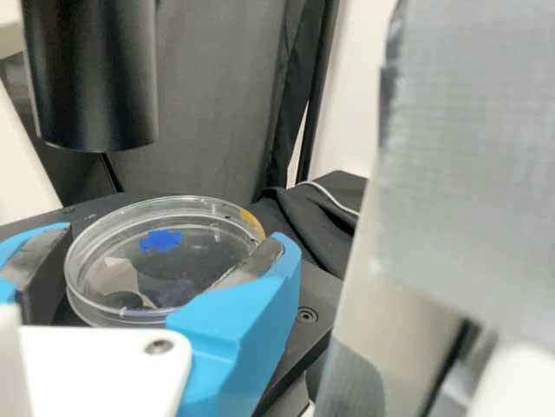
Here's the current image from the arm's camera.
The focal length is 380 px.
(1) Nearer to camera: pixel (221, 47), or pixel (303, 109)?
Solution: pixel (221, 47)
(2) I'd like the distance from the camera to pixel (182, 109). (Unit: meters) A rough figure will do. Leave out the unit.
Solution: 0.84
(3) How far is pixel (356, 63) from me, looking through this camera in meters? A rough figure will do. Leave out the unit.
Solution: 0.91
